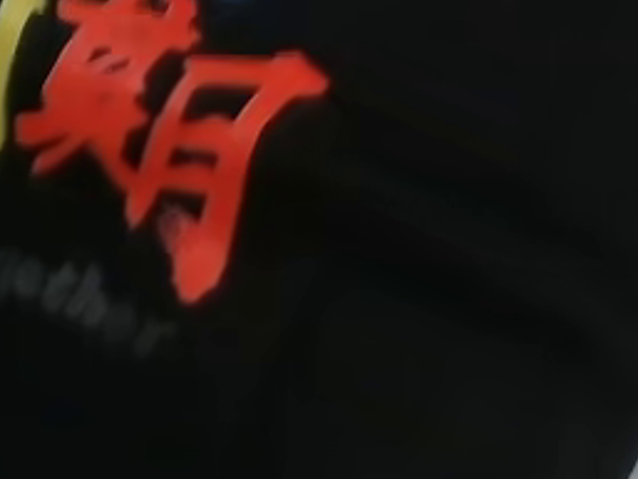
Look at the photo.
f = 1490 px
How far from the camera would you say the surface at 177,6 is in centimeters? Seen from the camera, the surface at 177,6 lies at a depth of 37.5 centimeters.
What depth would a depth sensor at the camera report for the surface at 390,199 in centimeters? Relative to the camera, the surface at 390,199 sits at a depth of 36.0 centimeters.
distance the surface at 530,13 and the surface at 390,199
(Unit: centimeters) The distance from the surface at 530,13 to the surface at 390,199 is 5.6 centimeters.
What depth does the camera see the surface at 495,261 at in centimeters? The surface at 495,261 has a depth from the camera of 35.4 centimeters.
distance from camera to the surface at 530,13 in centimeters? From the viewpoint of this photo, the surface at 530,13 is 36.3 centimeters away.
Camera distance of the surface at 495,160 in centimeters? Judging by eye, the surface at 495,160 is 35.8 centimeters from the camera.
